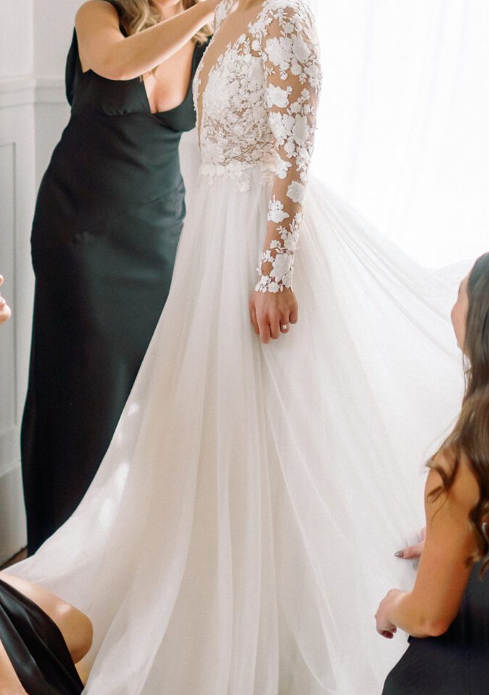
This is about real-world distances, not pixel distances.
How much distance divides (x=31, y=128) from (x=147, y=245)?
2.21 feet

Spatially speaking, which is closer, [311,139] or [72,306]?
[311,139]

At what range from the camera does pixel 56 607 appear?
2659 mm

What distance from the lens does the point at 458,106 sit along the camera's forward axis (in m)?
3.31

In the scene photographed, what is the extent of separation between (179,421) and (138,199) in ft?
2.42

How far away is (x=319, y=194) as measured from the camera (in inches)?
107

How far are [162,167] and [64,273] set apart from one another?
13.2 inches

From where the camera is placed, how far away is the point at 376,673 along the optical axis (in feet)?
8.35

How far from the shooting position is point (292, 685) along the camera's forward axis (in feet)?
8.74

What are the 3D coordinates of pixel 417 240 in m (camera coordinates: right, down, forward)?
(0.42, -0.26, 3.38)

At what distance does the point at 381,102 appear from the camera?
3331 millimetres

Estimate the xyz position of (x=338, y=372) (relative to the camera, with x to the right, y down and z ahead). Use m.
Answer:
(0.18, 0.05, 2.64)

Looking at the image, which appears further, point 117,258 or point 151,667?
point 117,258

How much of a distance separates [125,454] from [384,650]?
0.63 m

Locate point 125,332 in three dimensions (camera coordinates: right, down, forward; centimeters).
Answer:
(-28, -4, 325)

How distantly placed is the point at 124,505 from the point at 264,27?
0.96 meters

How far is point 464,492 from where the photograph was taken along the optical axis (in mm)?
2047

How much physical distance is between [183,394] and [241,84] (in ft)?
1.97

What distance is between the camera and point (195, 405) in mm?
2642

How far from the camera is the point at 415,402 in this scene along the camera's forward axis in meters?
2.63
